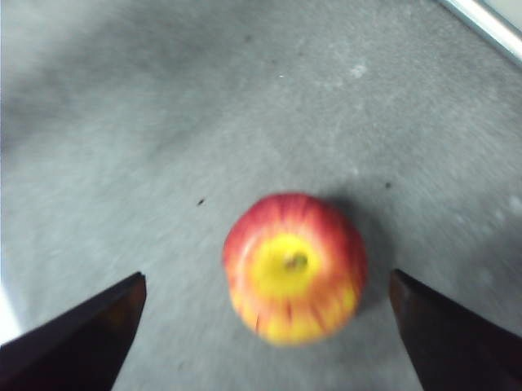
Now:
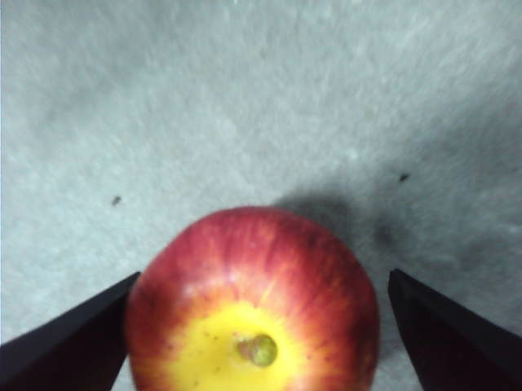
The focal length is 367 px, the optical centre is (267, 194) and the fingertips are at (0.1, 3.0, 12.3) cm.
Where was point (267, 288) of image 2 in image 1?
[302, 226]
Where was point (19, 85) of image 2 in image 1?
[139, 128]
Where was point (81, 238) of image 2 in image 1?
[176, 226]
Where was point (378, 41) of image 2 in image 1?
[371, 101]
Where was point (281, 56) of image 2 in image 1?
[310, 110]
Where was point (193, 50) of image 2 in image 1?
[254, 106]
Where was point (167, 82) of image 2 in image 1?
[236, 127]
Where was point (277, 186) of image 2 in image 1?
[307, 191]
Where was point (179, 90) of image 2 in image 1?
[243, 131]
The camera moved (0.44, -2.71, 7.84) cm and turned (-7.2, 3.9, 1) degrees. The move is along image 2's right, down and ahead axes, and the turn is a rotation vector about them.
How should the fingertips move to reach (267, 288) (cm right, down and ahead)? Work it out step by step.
In image 1: (302, 226)
Lens distortion: small
Corrected for the turn = (302, 226) rotated by (7.2, -3.9, -1) degrees = (277, 179)
Shift in y = 179 - 288 = -109 px
Pixels from centre = 179 - 194 = -15 px
Depth = (focal length × move down - pixels from centre × move ahead) / shift = (367 × (-2.71) - (-15) × 7.84) / (-109) = (-994.57 - (-117.6)) / (-109) = -876.97 / (-109) = 8.0 cm
Right of the camera = (x - centre x) × depth / focal length = (267 - 267) × 8.0 / 367 = 0.0 cm
Down from the camera = (y - centre y) × depth / focal length = (288 - 194) × 8.0 / 367 = 2.0 cm
Offset = (right, down, depth) - fingertips = (0.0, 2.0, 8.0) - (0.1, 3.0, 12.3) = (-0.1, -1.0, -4.3) cm
Between the fingers? no
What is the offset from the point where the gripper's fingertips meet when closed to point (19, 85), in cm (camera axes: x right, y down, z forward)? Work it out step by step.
In image 1: (139, 128)
Lens distortion: small
Corrected for the turn = (139, 128) rotated by (7.2, -3.9, -1) degrees = (104, 79)
Shift in x = 104 - 19 = 85 px
Pixels from centre = 104 - 267 = -163 px
Depth = (focal length × move right - pixels from centre × move ahead) / shift = (367 × 0.44 - (-163) × 7.84) / 85 = (161.48 - (-1277.92)) / 85 = 1439.4 / 85 = 16.9 cm
Right of the camera = (x - centre x) × depth / focal length = (19 - 267) × 16.9 / 367 = -11.4 cm
Down from the camera = (y - centre y) × depth / focal length = (85 - 194) × 16.9 / 367 = -5.0 cm
Offset = (right, down, depth) - fingertips = (-11.4, -5.0, 16.9) - (0.1, 3.0, 12.3) = (-11.5, -8.0, 4.6) cm
Between the fingers? no
